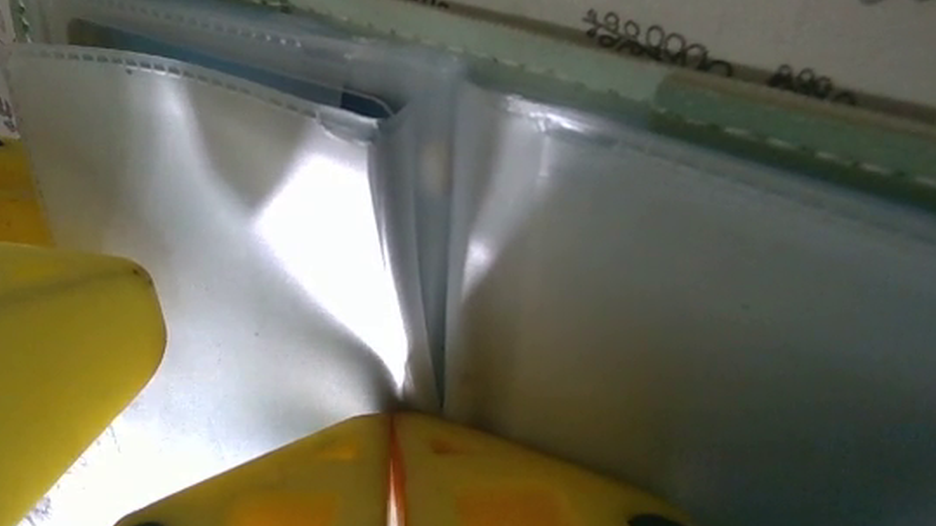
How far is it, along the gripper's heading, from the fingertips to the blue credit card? 0.035 m
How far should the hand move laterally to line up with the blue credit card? 0.048 m left
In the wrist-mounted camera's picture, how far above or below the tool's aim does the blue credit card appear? 0.050 m up
